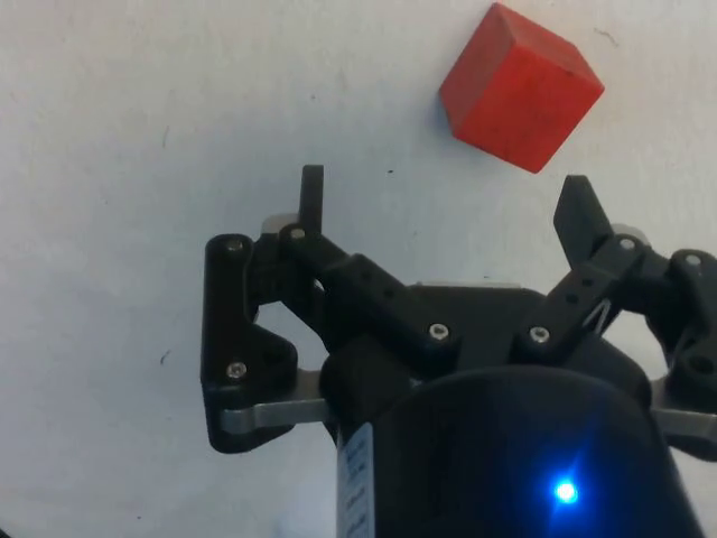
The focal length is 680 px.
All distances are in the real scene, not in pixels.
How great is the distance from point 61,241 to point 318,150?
163mm

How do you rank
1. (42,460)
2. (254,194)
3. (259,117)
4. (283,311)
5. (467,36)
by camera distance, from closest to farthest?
1. (467,36)
2. (259,117)
3. (254,194)
4. (283,311)
5. (42,460)

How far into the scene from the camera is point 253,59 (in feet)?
1.095

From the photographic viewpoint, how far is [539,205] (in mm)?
401

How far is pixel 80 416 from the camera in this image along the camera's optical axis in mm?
509

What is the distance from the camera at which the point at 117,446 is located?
53.5 cm

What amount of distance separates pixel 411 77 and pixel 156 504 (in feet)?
1.438

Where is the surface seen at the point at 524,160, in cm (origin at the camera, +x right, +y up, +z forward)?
(7.7, 5.6, 32.0)

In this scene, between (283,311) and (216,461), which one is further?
(216,461)

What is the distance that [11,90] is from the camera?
33.8cm

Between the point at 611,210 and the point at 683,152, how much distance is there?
49 mm

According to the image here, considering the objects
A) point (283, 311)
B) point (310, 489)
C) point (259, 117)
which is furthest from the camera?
point (310, 489)

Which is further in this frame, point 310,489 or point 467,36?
point 310,489

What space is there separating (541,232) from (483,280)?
4.8 centimetres

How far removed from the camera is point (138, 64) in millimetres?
333

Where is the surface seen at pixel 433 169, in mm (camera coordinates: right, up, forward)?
(40, 62, 381)

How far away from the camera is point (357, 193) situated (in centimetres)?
38.8

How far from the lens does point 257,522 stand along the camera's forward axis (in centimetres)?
62.3

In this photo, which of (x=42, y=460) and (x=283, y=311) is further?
(x=42, y=460)

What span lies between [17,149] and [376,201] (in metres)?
0.193

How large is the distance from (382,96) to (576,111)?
0.098 meters

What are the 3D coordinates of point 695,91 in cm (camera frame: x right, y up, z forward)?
(17.4, 9.9, 35.7)

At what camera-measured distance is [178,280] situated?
425 millimetres
